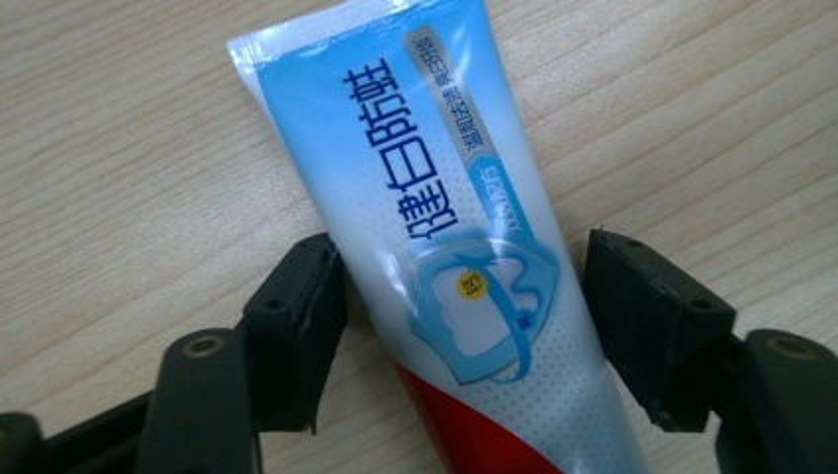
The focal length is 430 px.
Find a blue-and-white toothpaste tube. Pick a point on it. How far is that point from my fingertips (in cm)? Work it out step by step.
Where the fingertips would meet: pixel (455, 265), depth: about 11.4 cm
Blue-and-white toothpaste tube: pixel (374, 78), depth: about 9.2 cm
Ahead = object depth - fingertip depth = 9.2 - 11.4 = -2.2 cm
Right of the fingertips: about -1.9 cm
Down from the fingertips: about -4.2 cm
Distance = sqrt(ahead^2 + right^2 + down^2) = sqrt((-2.2)^2 + (-1.9)^2 + (-4.2)^2) = 5.1 cm
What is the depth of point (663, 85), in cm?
10.5
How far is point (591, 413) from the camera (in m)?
0.085
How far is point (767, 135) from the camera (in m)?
0.104
